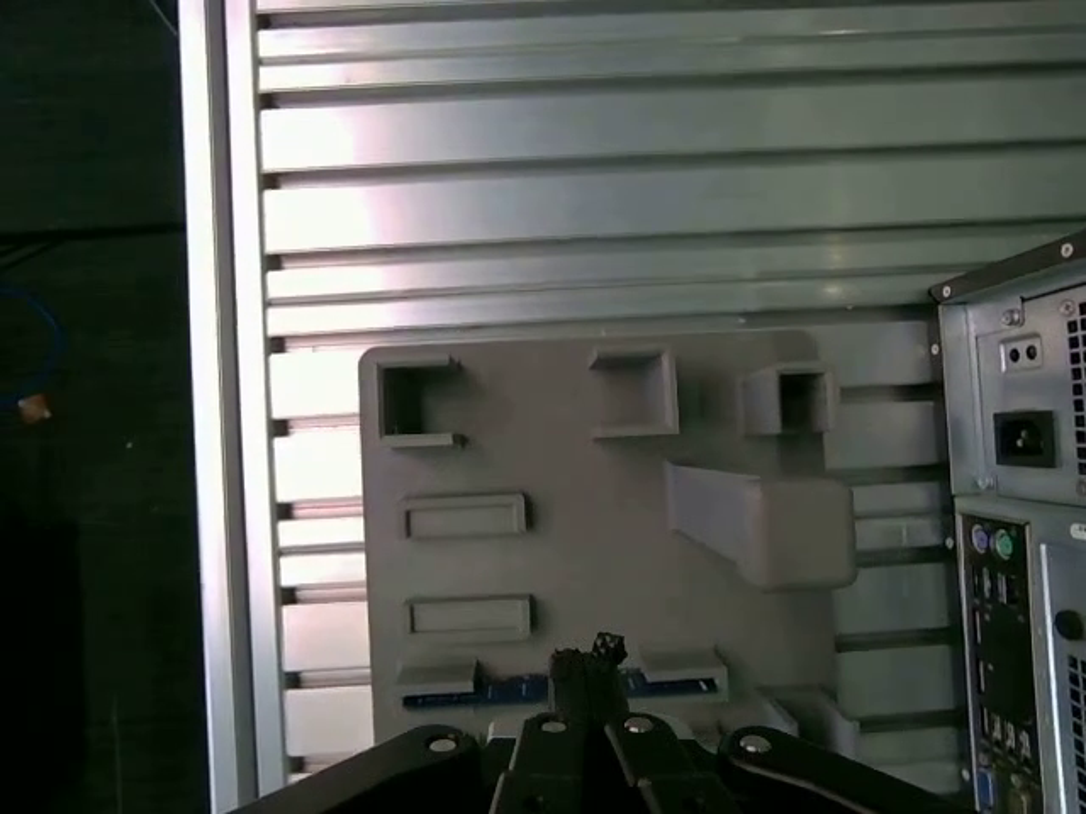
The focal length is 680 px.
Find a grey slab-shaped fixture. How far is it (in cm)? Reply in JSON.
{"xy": [786, 529], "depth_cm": 17.6}
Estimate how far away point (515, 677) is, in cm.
30.8
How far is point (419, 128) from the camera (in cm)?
32.6
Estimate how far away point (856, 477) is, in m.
0.33
